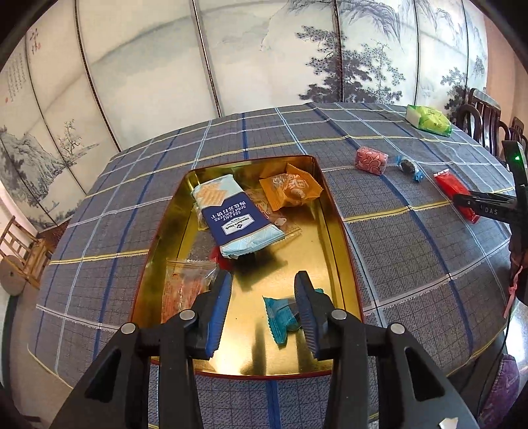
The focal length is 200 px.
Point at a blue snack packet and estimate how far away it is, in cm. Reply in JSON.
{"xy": [239, 227], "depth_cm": 18.9}
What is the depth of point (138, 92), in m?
0.56
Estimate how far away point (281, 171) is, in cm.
26.5
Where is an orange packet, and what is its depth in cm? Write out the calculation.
Position in the image: (292, 188)
Endpoints: (266, 197), (312, 176)
Span in the image = √((312 - 266)² + (197 - 176)²) = 51 px
True span ≈ 6.1 cm
Depth = focal length × true span / span in the image = 200 × 6.1 / 51 = 23.9 cm
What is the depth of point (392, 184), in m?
0.26
